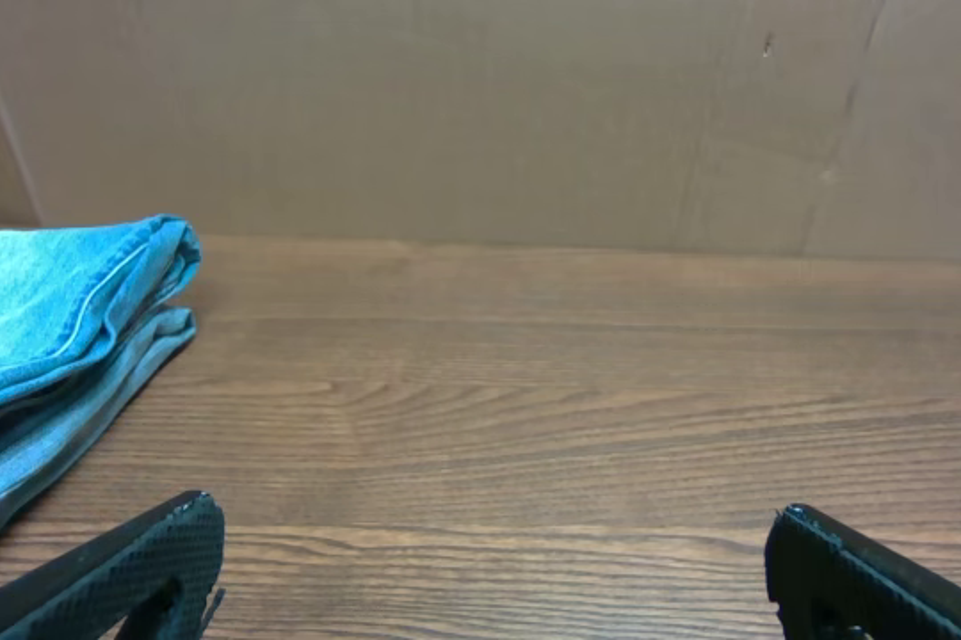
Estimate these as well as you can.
what's the forward distance to the paler denim at (x=57, y=331) from the fingertips along the tool axis
I need it in inches. Leave out the unit.

8.2

Does the paler denim at (x=57, y=331) lie left or right of the jaws?

left

